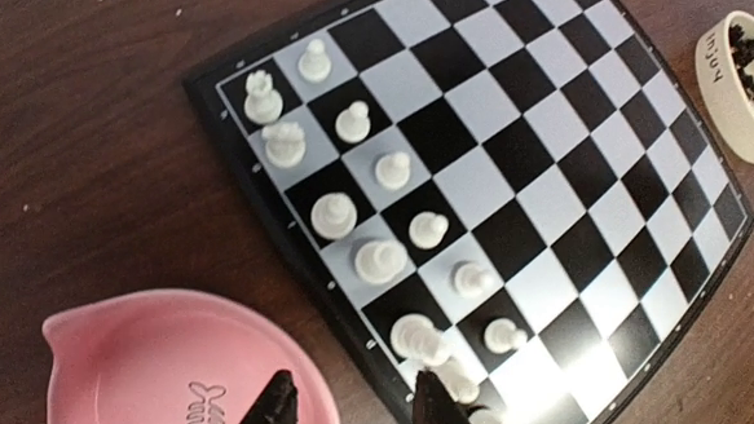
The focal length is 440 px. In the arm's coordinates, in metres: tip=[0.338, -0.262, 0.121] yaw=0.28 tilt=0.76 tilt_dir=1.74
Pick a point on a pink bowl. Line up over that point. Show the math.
Pink bowl: at (161, 371)
Going straight down, the gripper lands at: (331, 348)
Gap right in the picture ≈ -0.081 m
Gap up in the picture ≈ -0.016 m
Picture right, in the arm's axes = (cos(yaw), sin(yaw)) = (cos(0.28), sin(0.28)) = (0.961, 0.276)
Picture up, in the arm's axes = (-sin(yaw), cos(yaw)) = (-0.276, 0.961)
Move = gap right × picture right + gap up × picture up = -0.081 × (0.961, 0.276) + (-0.016) × (-0.276, 0.961) = (-0.073, -0.038) m
Goal = tip + move = (0.338, -0.262) + (-0.073, -0.038) = (0.265, -0.300) m
Distance to move = √((-0.073)² + (-0.038)²) = 0.082 m
Lined up already (within 0.02 m)? 0.082 ≥ 0.02, so no
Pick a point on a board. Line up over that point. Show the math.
Board: at (551, 133)
Going straight down, the gripper lands at: (331, 348)
Gap right in the picture ≈ 0.115 m
Gap up in the picture ≈ 0.108 m
Picture right, in the arm's axes = (cos(yaw), sin(yaw)) = (cos(0.28), sin(0.28)) = (0.961, 0.276)
Picture up, in the arm's axes = (-sin(yaw), cos(yaw)) = (-0.276, 0.961)
Move = gap right × picture right + gap up × picture up = 0.115 × (0.961, 0.276) + 0.108 × (-0.276, 0.961) = (0.081, 0.136) m
Goal = tip + move = (0.338, -0.262) + (0.081, 0.136) = (0.419, -0.126) m
Distance to move = √(0.081² + 0.136²) = 0.158 m
Lined up already (within 0.02 m)? 0.158 ≥ 0.02, so no
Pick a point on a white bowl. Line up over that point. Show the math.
White bowl: at (730, 106)
Going straight down, the gripper lands at: (331, 348)
Gap right in the picture ≈ 0.292 m
Gap up in the picture ≈ 0.142 m
Picture right, in the arm's axes = (cos(yaw), sin(yaw)) = (cos(0.28), sin(0.28)) = (0.961, 0.276)
Picture up, in the arm's axes = (-sin(yaw), cos(yaw)) = (-0.276, 0.961)
Move = gap right × picture right + gap up × picture up = 0.292 × (0.961, 0.276) + 0.142 × (-0.276, 0.961) = (0.241, 0.217) m
Goal = tip + move = (0.338, -0.262) + (0.241, 0.217) = (0.579, -0.045) m
Distance to move = √(0.241² + 0.217²) = 0.324 m
Lined up already (within 0.02 m)? 0.324 ≥ 0.02, so no
